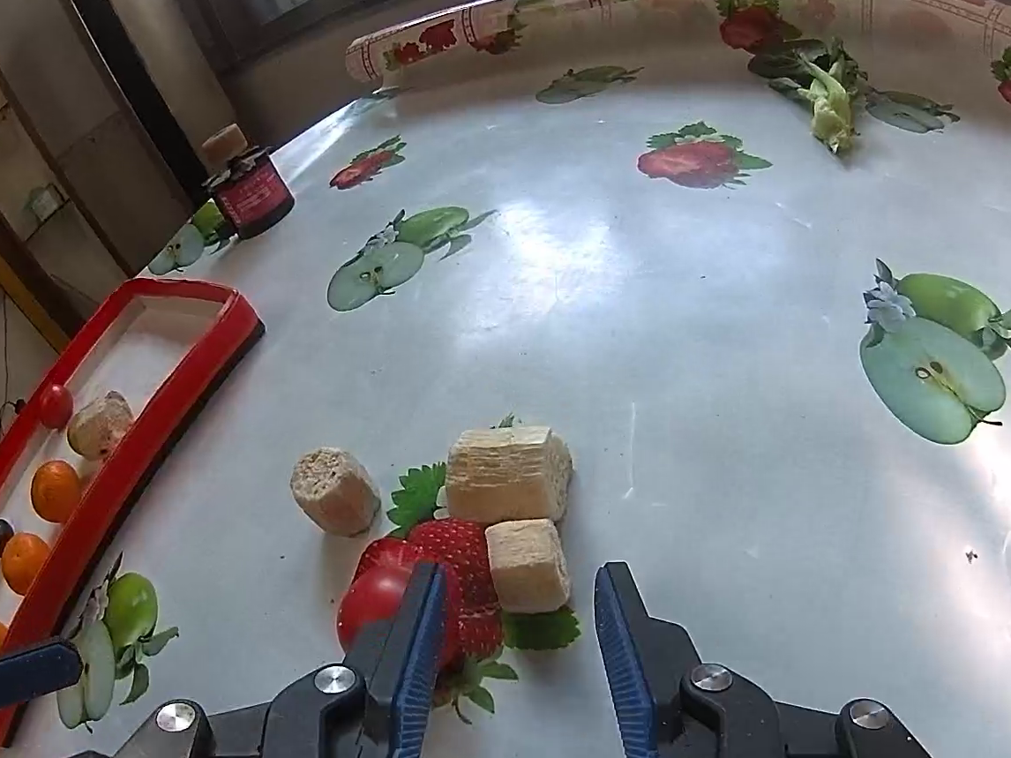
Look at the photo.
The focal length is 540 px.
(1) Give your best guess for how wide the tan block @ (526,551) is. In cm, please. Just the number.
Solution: 1.8
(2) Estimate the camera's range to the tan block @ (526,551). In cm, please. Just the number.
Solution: 13.3
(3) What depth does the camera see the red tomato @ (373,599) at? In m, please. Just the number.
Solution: 0.132
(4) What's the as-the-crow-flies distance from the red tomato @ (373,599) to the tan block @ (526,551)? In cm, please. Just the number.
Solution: 4.1
